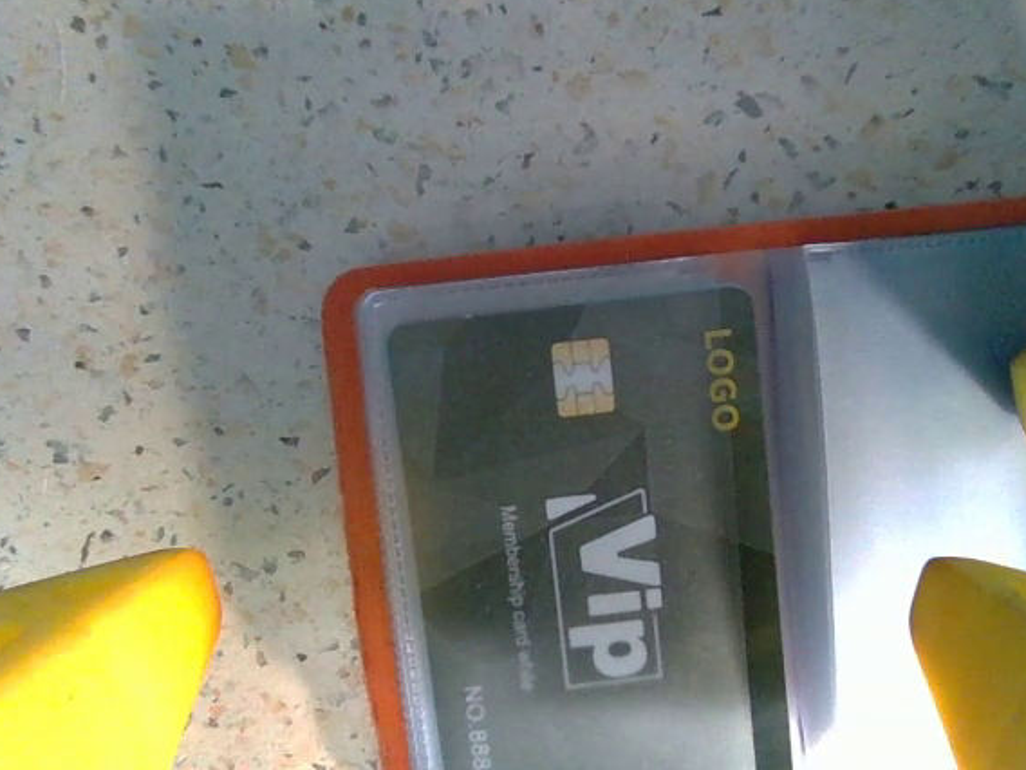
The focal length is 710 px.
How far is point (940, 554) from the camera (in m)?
0.11
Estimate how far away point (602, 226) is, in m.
0.12
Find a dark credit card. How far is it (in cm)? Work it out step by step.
Position in the image: (582, 443)
Edges: (418, 566), (769, 526)
Size in the image = √((769 - 418)² + (566 - 526)²) = 353 px
True size ≈ 5.6 cm
Depth = focal length × true size / size in the image = 710 × 5.6 / 353 = 11.3 cm
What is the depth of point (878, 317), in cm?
11.0
